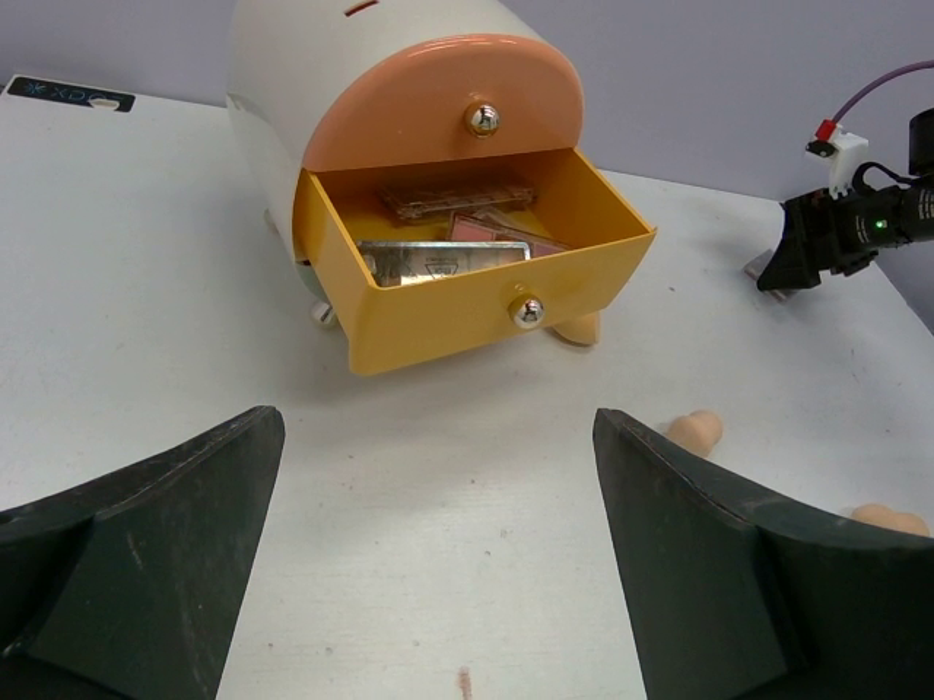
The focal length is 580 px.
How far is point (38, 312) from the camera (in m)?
0.432
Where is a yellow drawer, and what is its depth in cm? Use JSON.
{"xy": [397, 327], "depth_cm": 33.3}
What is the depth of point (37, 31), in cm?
56.0
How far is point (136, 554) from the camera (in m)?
0.084
